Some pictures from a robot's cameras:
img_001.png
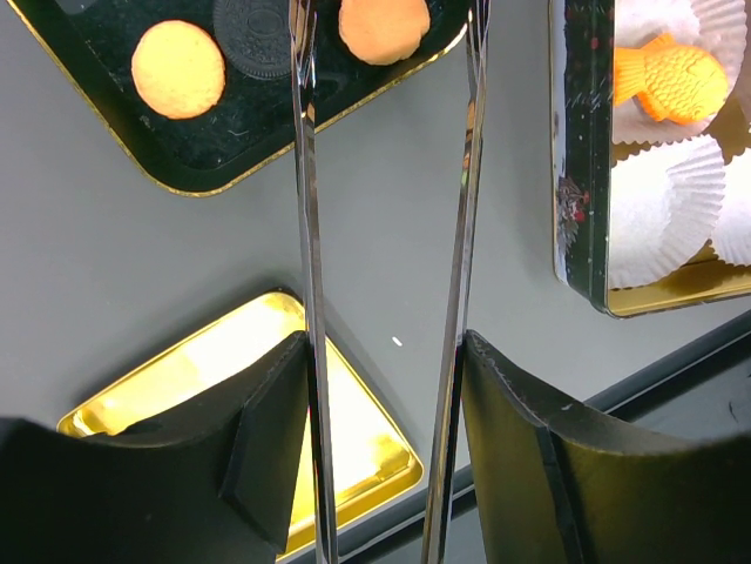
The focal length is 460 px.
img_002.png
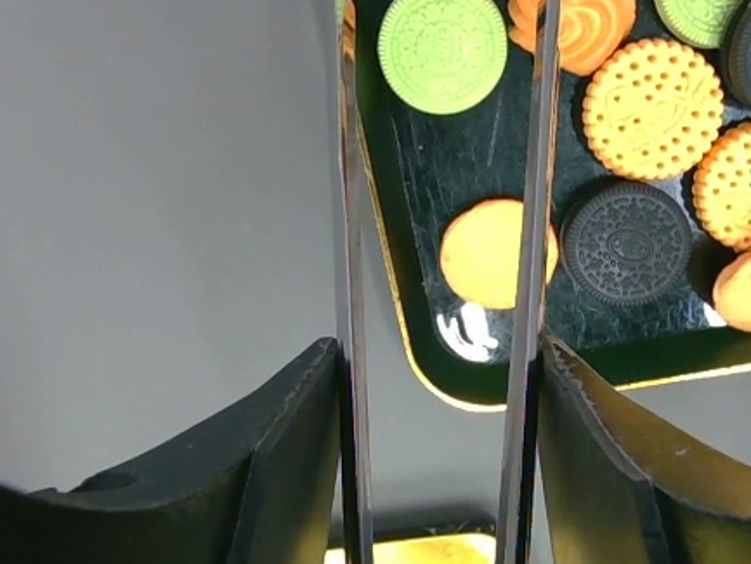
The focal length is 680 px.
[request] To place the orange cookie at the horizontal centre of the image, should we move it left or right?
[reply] Left.
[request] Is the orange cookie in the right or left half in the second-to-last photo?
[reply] Left.
